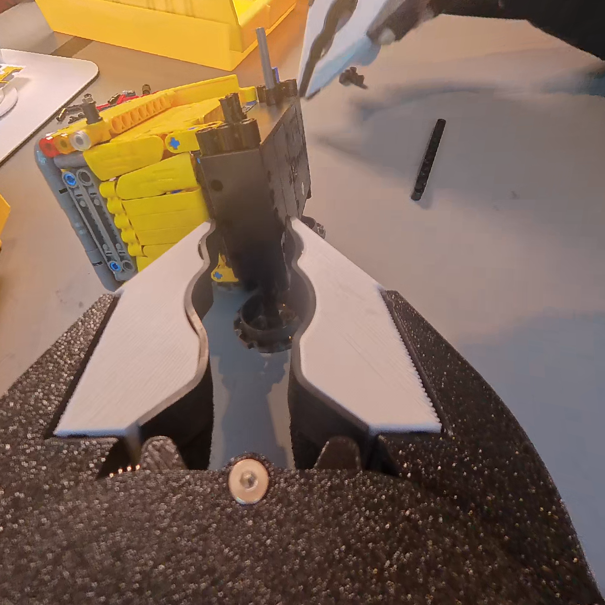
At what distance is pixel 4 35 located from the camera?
365 millimetres

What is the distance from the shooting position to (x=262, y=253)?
0.145 meters

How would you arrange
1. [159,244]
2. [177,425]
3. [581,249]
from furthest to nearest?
[581,249] → [159,244] → [177,425]

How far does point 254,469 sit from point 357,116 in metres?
0.341

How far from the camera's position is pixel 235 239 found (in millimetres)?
140

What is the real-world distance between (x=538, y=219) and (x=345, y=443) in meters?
0.280

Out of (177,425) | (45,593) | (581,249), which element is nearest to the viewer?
(45,593)

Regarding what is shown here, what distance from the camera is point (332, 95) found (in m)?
0.339

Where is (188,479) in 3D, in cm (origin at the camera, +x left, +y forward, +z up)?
(1.8, 5.4, -2.6)

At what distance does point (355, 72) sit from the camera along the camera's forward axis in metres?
0.351

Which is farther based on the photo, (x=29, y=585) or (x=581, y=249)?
(x=581, y=249)

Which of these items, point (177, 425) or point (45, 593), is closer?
point (45, 593)

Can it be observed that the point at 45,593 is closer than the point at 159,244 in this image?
Yes

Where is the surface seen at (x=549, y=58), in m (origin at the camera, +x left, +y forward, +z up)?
(-0.269, 0.394, 0.272)

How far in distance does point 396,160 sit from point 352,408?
27.6 centimetres

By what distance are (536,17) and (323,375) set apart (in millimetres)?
408

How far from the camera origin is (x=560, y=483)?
0.193 m

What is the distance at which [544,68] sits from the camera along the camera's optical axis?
1.254 feet

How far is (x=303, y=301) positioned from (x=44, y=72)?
43.6 cm

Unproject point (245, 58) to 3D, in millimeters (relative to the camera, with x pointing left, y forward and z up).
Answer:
(66, 365, 281)

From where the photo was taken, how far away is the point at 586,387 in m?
0.217

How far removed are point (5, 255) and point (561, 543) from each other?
303 mm

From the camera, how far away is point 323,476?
0.189 ft
